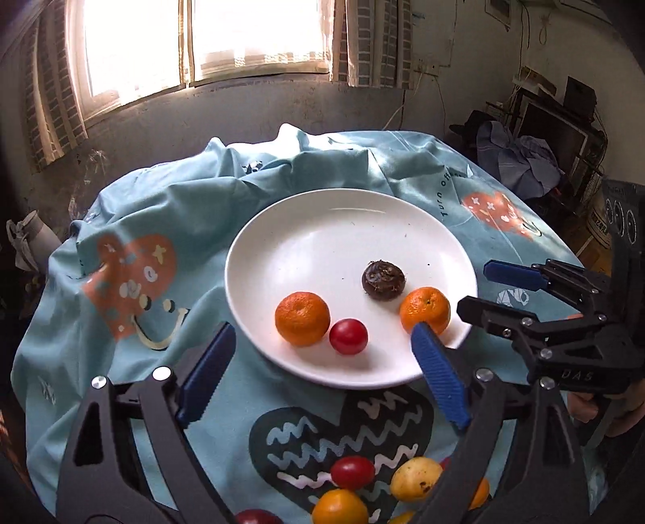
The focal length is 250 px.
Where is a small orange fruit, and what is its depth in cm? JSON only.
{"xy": [303, 319], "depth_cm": 18.5}
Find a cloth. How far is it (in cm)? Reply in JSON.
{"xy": [146, 253], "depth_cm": 22.3}
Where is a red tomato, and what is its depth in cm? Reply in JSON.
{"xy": [348, 335], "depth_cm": 18.4}
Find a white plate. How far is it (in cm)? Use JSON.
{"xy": [317, 241], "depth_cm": 29.3}
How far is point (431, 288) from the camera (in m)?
0.201
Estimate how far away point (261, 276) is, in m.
0.248
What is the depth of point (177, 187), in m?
0.268
